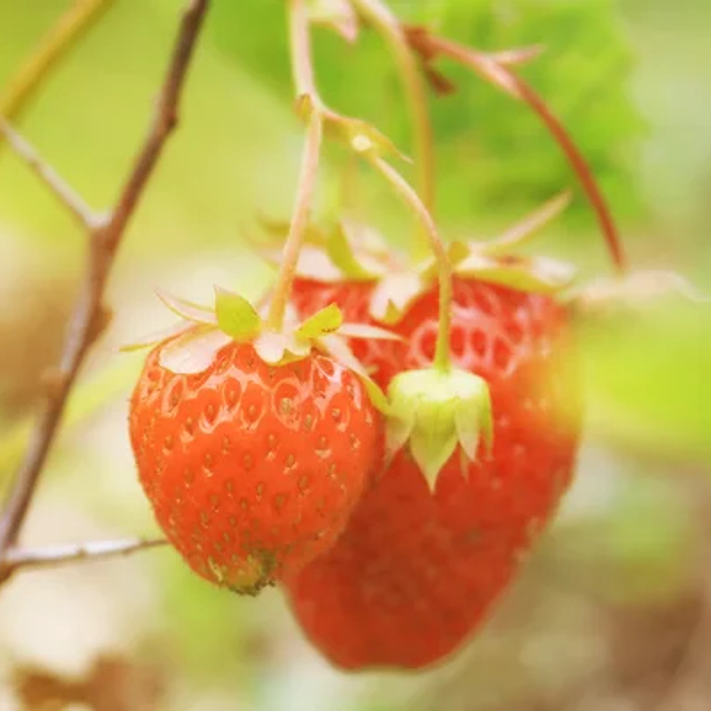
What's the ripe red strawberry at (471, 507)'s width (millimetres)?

32

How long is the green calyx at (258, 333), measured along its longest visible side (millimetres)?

23

